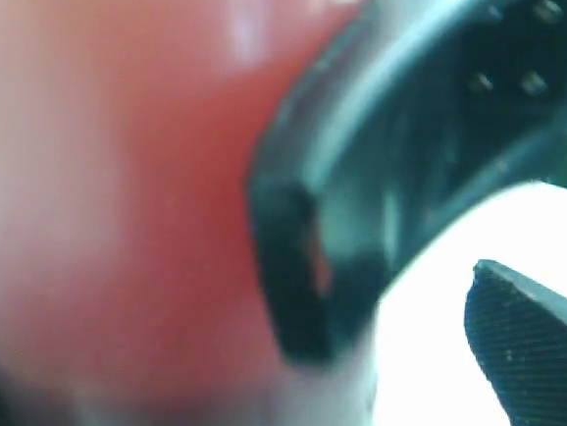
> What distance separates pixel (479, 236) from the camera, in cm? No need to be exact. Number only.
50
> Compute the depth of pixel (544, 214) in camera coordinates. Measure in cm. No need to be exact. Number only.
57
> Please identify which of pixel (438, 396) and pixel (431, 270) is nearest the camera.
pixel (438, 396)
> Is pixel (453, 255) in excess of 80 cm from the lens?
nope
